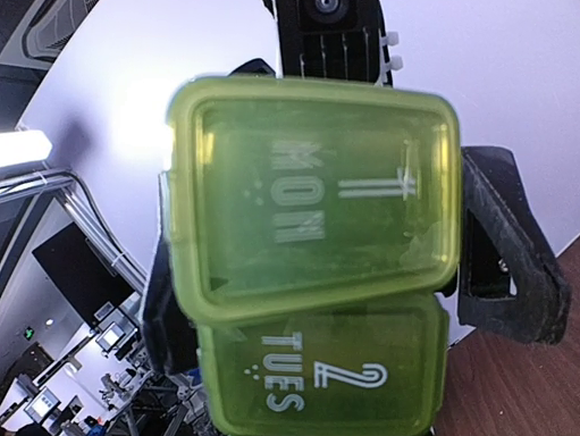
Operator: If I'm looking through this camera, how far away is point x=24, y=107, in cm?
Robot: The camera is 250.3 centimetres from point x=24, y=107.
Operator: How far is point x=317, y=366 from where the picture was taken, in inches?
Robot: I'd estimate 2.7 inches.
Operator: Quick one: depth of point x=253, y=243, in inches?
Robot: The camera is 2.5 inches from point x=253, y=243.
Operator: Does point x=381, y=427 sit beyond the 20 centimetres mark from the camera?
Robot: no
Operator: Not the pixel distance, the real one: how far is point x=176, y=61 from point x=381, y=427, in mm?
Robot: Close to 675 millimetres.
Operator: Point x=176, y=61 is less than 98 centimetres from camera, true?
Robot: yes
